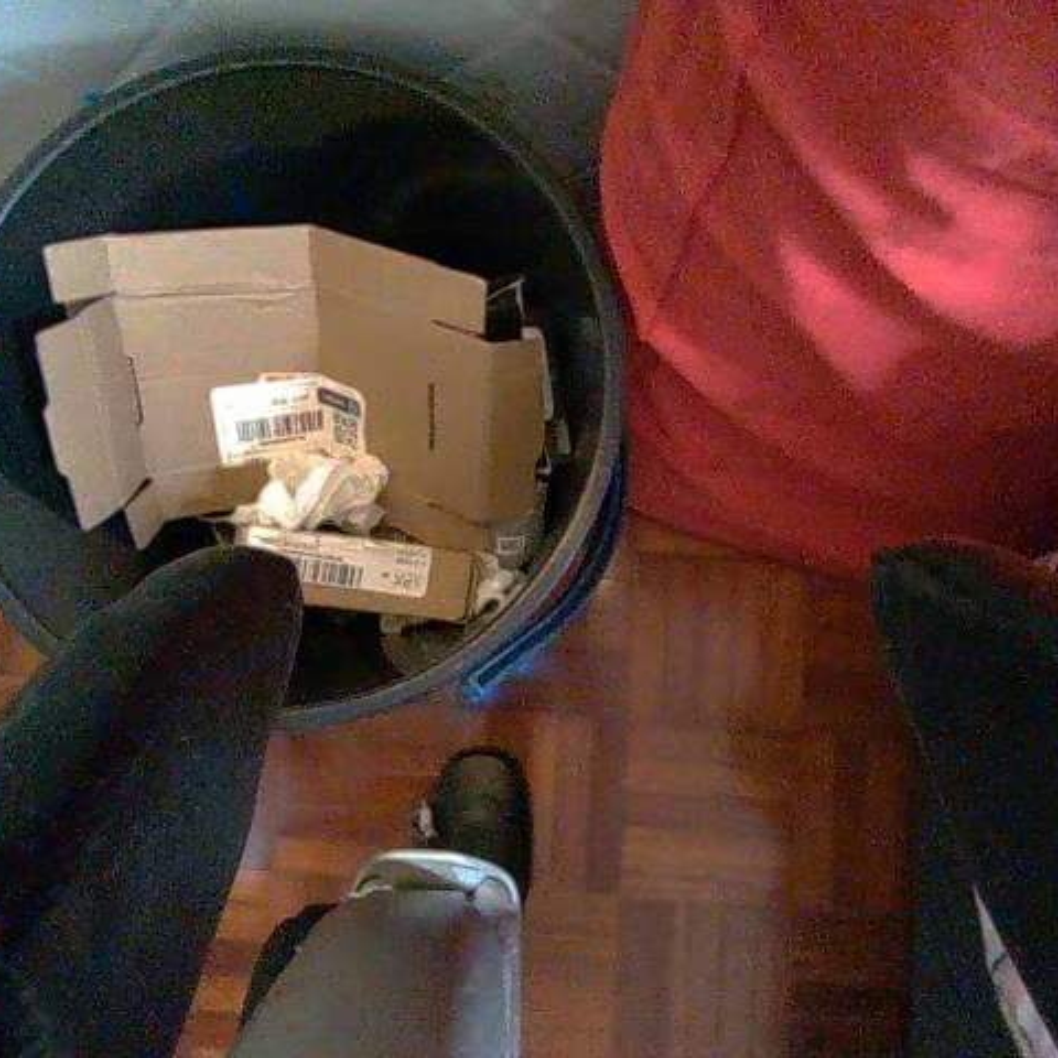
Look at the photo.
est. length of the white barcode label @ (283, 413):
83mm
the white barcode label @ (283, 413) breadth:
43mm
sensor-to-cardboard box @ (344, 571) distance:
476mm
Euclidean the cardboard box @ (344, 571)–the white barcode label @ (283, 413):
105mm
